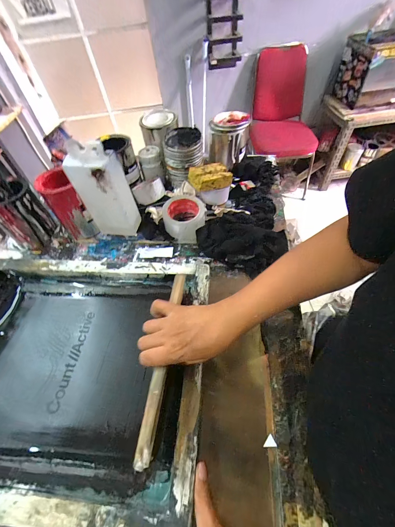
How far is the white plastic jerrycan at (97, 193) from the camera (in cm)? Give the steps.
Edges: (71, 139), (129, 236)
Real size ~ 25.8 cm
Apparent size = sqrt((129 - 71)**2 + (236 - 139)**2) = 113 px
Focal length ~ 240 px
Depth = focal length * real size / apparent size = 240 * 25.8 / 113 = 54.8 cm
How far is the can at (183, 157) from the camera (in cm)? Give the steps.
Edges: (174, 128), (180, 185)
Real size ~ 16.0 cm
Apparent size = sqrt((180 - 174)**2 + (185 - 128)**2) = 57 px
Depth = focal length * real size / apparent size = 240 * 16.0 / 57 = 67.4 cm
